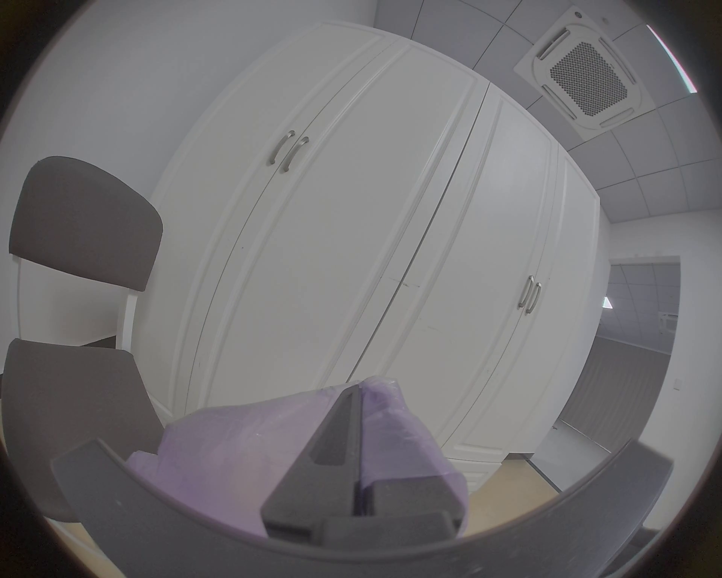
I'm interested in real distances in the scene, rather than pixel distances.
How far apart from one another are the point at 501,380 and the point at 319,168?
0.805 metres

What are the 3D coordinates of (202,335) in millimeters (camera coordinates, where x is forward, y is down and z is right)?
(423, 121, -419)

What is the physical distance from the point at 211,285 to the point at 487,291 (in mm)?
725

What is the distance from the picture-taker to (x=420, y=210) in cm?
44.5

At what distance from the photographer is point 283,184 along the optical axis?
1.367 ft

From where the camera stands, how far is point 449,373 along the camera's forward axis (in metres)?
0.480

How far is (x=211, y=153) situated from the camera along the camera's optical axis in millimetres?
392

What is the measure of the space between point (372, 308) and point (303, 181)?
0.346m

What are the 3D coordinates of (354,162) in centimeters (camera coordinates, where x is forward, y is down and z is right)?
(42.6, -31.1, -1.4)

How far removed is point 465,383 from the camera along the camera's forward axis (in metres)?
0.487

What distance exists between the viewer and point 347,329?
450 mm

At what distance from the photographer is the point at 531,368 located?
20.07 inches

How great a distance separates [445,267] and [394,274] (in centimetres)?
13.2

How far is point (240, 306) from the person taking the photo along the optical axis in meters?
0.427

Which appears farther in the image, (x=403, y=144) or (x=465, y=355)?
(x=465, y=355)

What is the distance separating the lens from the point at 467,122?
17.28 inches

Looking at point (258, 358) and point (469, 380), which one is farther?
point (469, 380)

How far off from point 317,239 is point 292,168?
19.6 centimetres

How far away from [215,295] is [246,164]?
1.130 feet

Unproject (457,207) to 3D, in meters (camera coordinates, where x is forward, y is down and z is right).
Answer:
(0.452, -0.214, 0.252)
